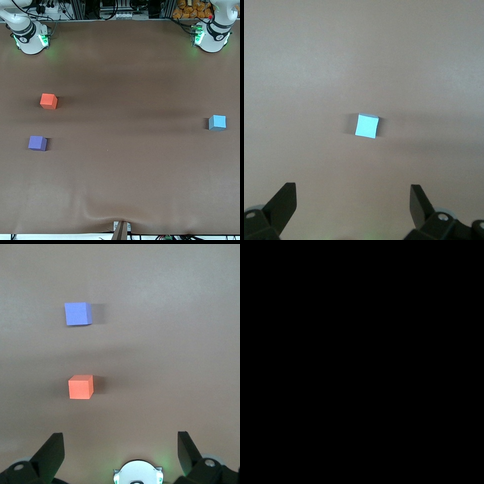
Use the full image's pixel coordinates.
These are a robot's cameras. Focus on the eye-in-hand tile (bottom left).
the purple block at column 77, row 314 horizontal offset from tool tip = 14 cm to the left
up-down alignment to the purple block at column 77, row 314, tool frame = 16 cm up
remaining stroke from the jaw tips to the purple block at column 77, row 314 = 39 cm
